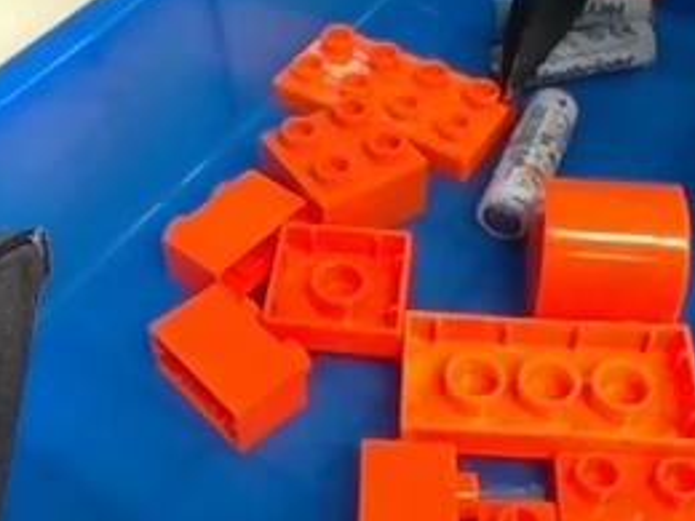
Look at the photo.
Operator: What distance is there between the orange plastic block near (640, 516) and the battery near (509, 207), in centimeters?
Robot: 8.2 centimetres
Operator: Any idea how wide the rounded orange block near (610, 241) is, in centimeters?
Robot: 3.1 centimetres
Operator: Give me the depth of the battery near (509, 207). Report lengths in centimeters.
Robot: 25.1 centimetres
